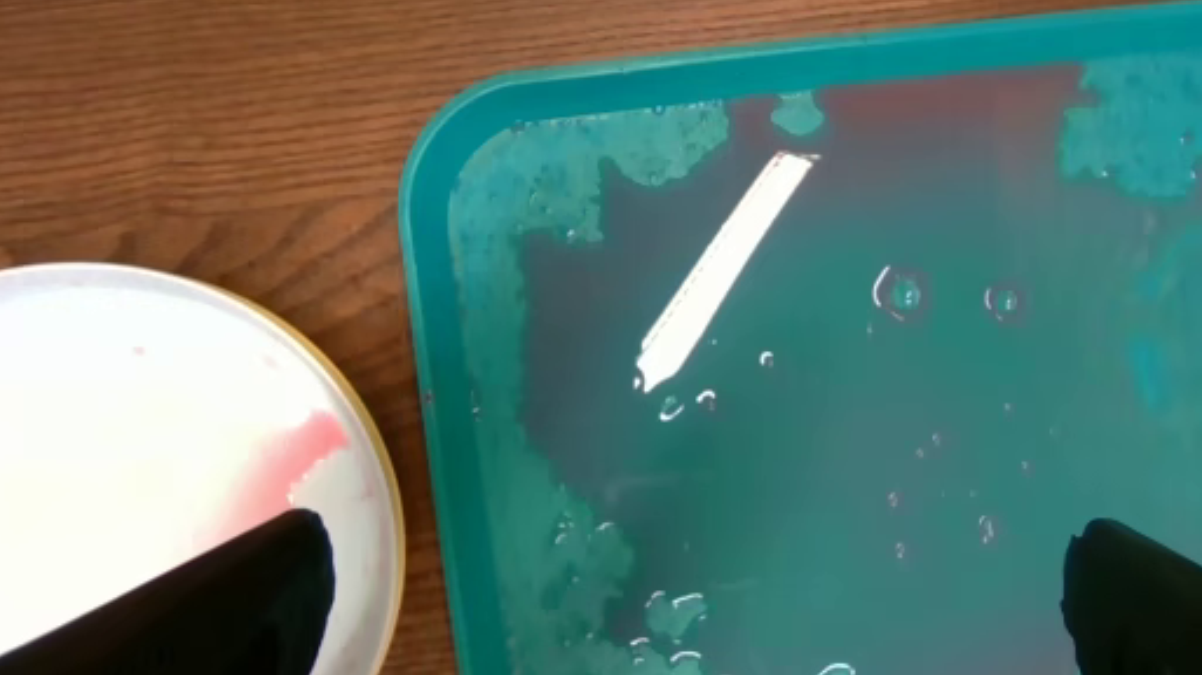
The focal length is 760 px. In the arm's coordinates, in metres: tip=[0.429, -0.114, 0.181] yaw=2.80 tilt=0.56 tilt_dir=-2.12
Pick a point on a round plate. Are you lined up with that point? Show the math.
Round plate: at (139, 444)
Going straight down, the gripper lands at: (634, 419)
Gap right in the picture ≈ -0.161 m
Gap up in the picture ≈ -0.007 m
Picture right, in the arm's axes = (cos(yaw), sin(yaw)) = (cos(2.80), sin(2.80)) = (-0.942, 0.335)
Picture up, in the arm's axes = (-sin(yaw), cos(yaw)) = (-0.335, -0.942)
Move = gap right × picture right + gap up × picture up = -0.161 × (-0.942, 0.335) + (-0.007) × (-0.335, -0.942) = (0.154, -0.047) m
Goal = tip + move = (0.429, -0.114) + (0.154, -0.047) = (0.583, -0.161) m
Distance to move = √(0.154² + (-0.047)²) = 0.161 m
Lined up (within 0.02 m)? 0.161 ≥ 0.02, so no
